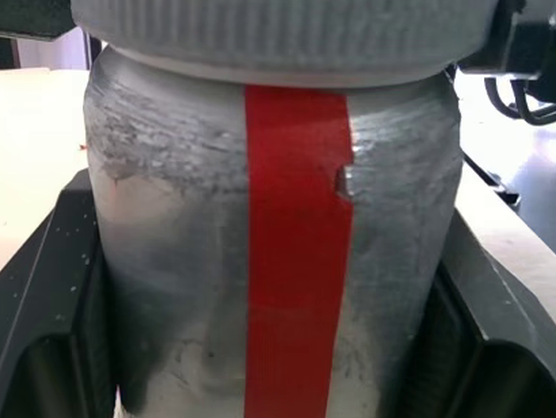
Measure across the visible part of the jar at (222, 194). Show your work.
Physical size ≈ 4.1 cm
Edges: (95, 194), (454, 194)
Size in pixels = 454 - 95 = 359 px
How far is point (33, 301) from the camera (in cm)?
6.0
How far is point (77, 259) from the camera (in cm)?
6.5
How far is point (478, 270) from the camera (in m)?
0.06
